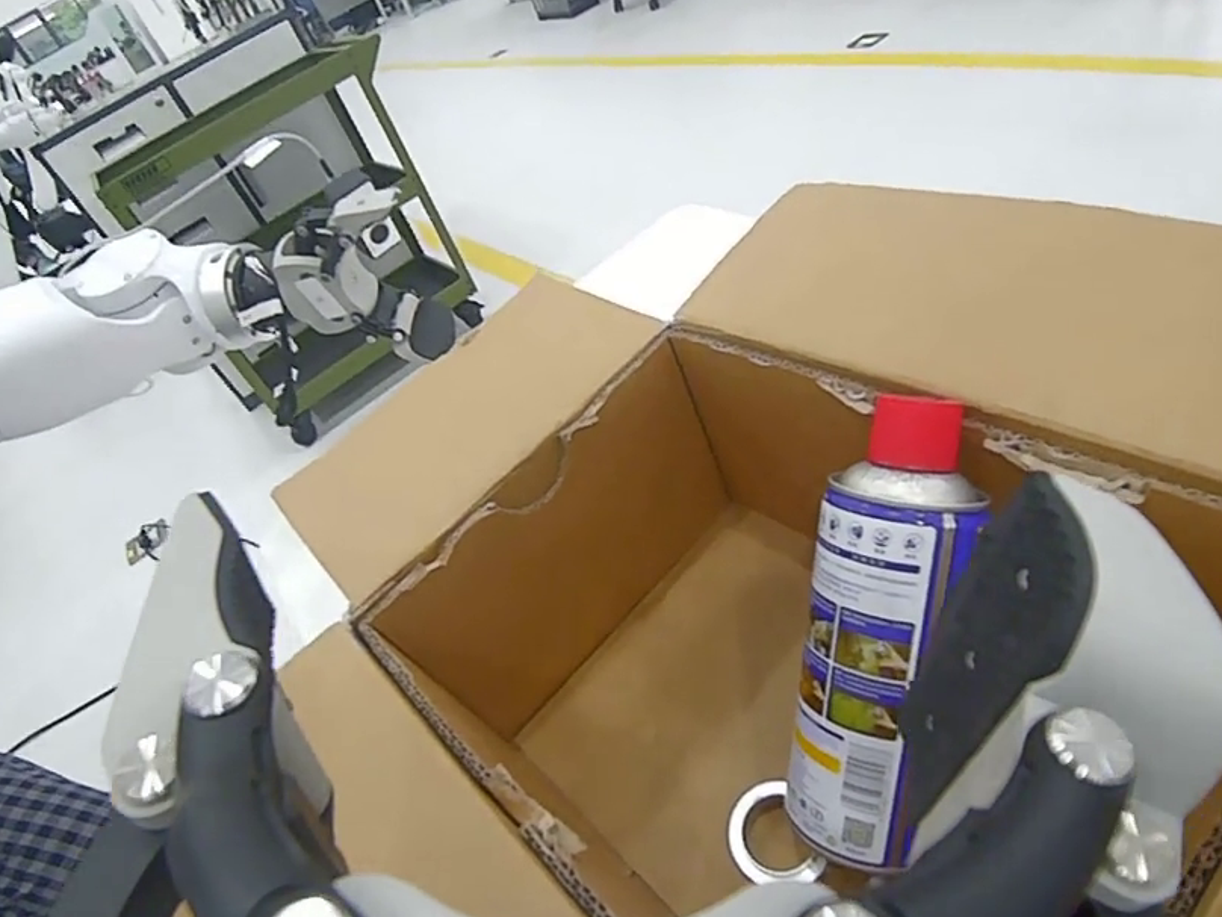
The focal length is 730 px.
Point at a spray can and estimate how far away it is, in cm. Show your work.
Position in the image: (874, 657)
Edge pixels: (821, 852), (931, 400)
Apparent size = √((931 - 821)² + (852 - 400)²) = 465 px
Actual size ≈ 19.5 cm
Depth = focal length · actual size / apparent size = 730 · 19.5 / 465 = 30.6 cm
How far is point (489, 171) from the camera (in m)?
3.06
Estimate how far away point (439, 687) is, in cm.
35.5
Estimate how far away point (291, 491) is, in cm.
41.9
